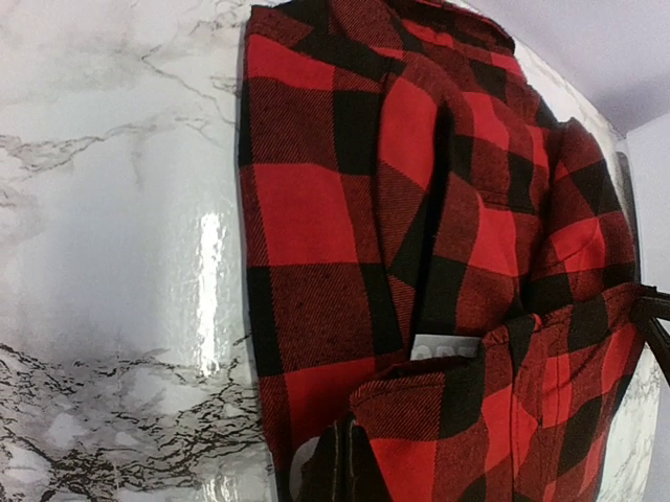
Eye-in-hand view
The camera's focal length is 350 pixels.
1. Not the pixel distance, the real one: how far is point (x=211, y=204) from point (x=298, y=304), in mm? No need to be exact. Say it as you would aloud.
forty-nine millimetres
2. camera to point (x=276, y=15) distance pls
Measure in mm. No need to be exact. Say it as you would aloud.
one hundred thirty-four millimetres
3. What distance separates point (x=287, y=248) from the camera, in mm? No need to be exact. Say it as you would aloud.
one hundred twenty-six millimetres
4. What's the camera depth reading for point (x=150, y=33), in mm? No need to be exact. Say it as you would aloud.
one hundred sixteen millimetres
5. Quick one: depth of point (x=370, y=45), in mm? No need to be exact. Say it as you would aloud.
one hundred forty-three millimetres
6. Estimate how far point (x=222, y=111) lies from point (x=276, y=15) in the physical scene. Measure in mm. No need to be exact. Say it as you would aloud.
fifty-five millimetres
